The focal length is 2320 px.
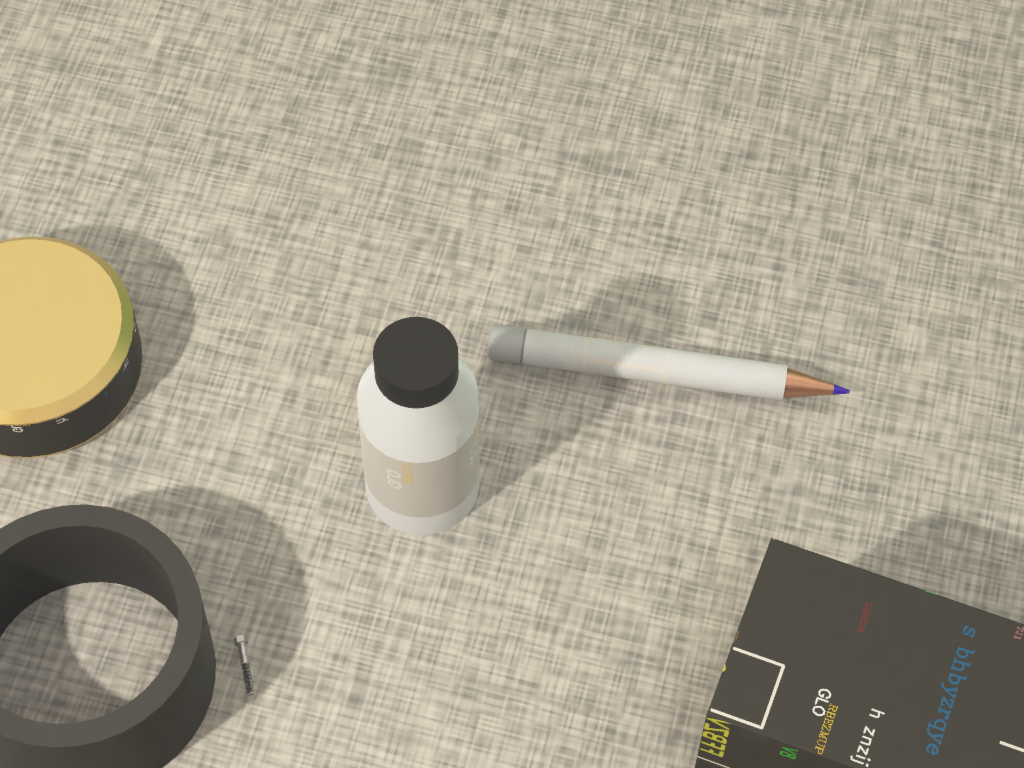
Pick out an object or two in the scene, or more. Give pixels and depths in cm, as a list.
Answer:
- bolt (244, 662): 85.7 cm
- bottle (419, 428): 82.3 cm

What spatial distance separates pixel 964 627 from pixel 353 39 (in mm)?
388

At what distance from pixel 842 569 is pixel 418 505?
0.537 ft

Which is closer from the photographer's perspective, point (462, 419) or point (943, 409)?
point (462, 419)

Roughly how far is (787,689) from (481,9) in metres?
0.372

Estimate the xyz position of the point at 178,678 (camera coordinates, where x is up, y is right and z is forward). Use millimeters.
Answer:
(-102, -116, 806)

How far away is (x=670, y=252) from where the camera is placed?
95.3 cm

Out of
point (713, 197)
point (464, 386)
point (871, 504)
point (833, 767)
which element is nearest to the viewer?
point (833, 767)

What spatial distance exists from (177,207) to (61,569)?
0.176 metres

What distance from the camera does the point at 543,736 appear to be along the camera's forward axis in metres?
0.848

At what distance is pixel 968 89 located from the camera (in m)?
0.997

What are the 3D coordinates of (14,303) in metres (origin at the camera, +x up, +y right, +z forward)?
(0.031, -0.193, 0.897)

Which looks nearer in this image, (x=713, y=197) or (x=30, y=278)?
(x=30, y=278)

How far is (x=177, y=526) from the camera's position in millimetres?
889

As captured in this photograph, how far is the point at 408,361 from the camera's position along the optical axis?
811 mm

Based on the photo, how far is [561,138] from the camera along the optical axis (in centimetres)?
98.2

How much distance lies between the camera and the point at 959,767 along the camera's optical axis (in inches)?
30.17

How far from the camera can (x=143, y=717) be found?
0.799 metres
